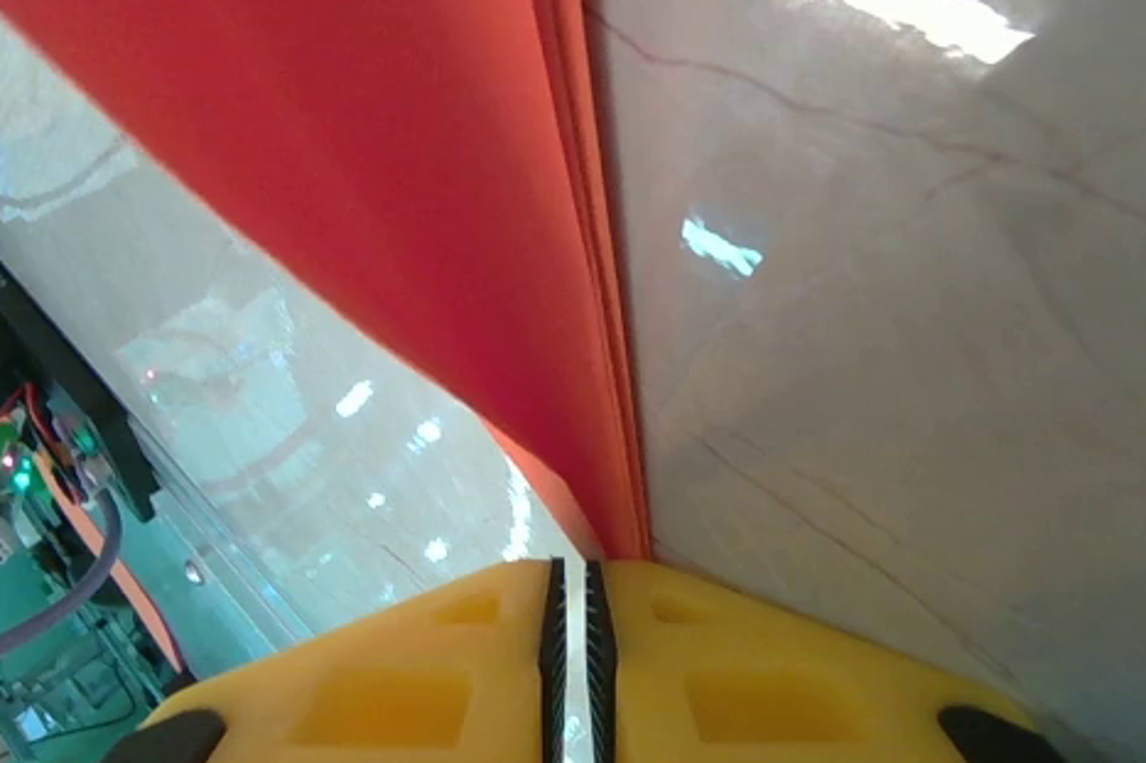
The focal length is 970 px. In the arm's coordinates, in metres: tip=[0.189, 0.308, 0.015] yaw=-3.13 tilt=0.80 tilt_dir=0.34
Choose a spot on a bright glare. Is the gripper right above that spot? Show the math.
Bright glare: at (904, 1)
Where the gripper would land: (623, 561)
Gap right in the image ≈ 0.017 m
Gap up in the image ≈ 0.066 m
Image right, in the arm's axes = (cos(yaw), sin(yaw)) = (cos(-3.13), sin(-3.13)) = (-1.000, -0.012)
Image up, in the arm's axes = (-sin(yaw), cos(yaw)) = (0.012, -1.000)
Move = gap right × image right + gap up × image up = 0.017 × (-1.000, -0.012) + 0.066 × (0.012, -1.000) = (-0.016, -0.066) m
New position = tip + move = (0.189, 0.308) + (-0.016, -0.066) = (0.173, 0.242) m
Length of the move = √((-0.016)² + (-0.066)²) = 0.068 m
Lined up (within 0.02 m)? 0.068 ≥ 0.02, so no
